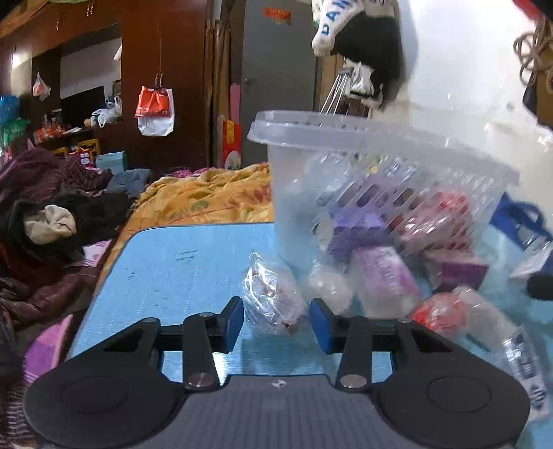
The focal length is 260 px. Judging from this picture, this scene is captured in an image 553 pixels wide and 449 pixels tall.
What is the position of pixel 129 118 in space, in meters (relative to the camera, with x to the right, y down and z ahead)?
(-1.331, -1.156, 1.851)

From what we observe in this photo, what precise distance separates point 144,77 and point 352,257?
2.414m

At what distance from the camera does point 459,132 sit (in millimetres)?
743

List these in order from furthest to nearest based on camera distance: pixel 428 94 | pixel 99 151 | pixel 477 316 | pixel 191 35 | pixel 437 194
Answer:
1. pixel 99 151
2. pixel 191 35
3. pixel 428 94
4. pixel 437 194
5. pixel 477 316

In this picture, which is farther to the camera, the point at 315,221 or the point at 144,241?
the point at 144,241

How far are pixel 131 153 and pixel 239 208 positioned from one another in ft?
5.926

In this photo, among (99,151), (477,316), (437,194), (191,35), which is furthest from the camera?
(99,151)

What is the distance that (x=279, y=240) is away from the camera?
238mm

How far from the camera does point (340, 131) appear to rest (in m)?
0.154

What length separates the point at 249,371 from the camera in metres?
0.149

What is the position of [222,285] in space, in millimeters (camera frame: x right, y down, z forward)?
(-46, 34, 216)

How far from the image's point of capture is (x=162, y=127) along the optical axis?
6.305ft

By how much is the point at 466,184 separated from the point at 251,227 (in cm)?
23.6

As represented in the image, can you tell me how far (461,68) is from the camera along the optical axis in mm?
625

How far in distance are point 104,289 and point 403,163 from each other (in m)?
0.278

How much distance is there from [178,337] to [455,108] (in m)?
1.148

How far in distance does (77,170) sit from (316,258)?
1.391 metres

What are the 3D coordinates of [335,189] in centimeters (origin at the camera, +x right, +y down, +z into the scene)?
(4.5, -4.2, 18.8)

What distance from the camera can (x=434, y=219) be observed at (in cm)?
20.8

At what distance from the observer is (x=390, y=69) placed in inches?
39.06

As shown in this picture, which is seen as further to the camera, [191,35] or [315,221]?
[191,35]

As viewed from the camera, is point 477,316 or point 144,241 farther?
point 144,241

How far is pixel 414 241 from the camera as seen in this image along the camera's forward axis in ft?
0.732
